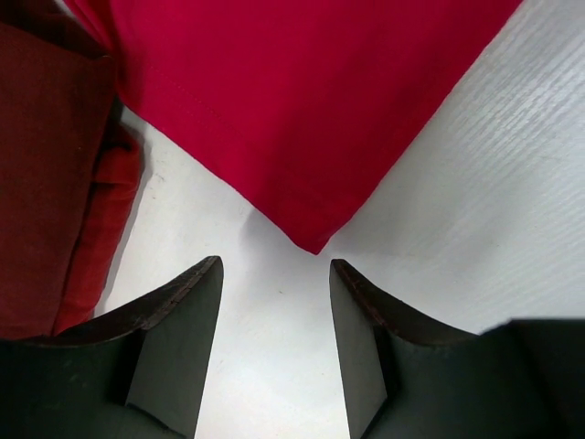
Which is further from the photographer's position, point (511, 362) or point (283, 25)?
point (283, 25)

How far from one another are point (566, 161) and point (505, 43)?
0.042m

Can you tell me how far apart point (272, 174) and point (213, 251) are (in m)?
0.060

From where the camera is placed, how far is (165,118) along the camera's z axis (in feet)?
0.480

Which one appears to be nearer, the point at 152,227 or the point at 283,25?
the point at 283,25

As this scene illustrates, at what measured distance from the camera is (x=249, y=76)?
12.7cm

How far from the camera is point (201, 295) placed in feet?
0.394

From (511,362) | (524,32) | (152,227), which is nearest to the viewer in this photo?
(511,362)

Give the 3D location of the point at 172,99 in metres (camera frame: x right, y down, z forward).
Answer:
(-0.046, -0.050, 0.140)

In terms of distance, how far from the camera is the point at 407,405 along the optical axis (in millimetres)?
63

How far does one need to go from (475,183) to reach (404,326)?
7.2 cm

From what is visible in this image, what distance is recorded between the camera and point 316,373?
0.209m

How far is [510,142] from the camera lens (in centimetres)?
11.5

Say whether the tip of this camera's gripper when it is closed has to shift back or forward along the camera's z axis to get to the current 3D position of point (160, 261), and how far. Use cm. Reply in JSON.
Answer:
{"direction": "forward", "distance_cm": 5.0}

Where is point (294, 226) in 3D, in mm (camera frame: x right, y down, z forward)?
(3, 0, 154)

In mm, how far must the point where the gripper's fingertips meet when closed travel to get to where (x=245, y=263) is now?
35

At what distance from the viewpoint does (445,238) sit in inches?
5.47

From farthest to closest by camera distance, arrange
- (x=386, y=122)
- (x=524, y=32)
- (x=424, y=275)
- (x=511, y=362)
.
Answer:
1. (x=424, y=275)
2. (x=386, y=122)
3. (x=524, y=32)
4. (x=511, y=362)

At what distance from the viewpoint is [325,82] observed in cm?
12.1

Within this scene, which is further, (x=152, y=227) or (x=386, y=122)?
(x=152, y=227)

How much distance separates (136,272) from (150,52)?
5.06 inches

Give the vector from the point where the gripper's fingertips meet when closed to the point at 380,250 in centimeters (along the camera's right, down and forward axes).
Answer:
(4.4, -0.6, 0.2)

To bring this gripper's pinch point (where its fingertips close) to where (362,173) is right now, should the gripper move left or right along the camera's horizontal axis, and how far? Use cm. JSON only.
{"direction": "right", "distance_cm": 3.3}

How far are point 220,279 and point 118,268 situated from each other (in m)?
0.094

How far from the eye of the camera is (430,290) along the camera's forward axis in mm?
154

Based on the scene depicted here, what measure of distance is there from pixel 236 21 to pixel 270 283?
116 mm

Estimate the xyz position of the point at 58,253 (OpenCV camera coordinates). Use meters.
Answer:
(-0.101, 0.013, 0.155)
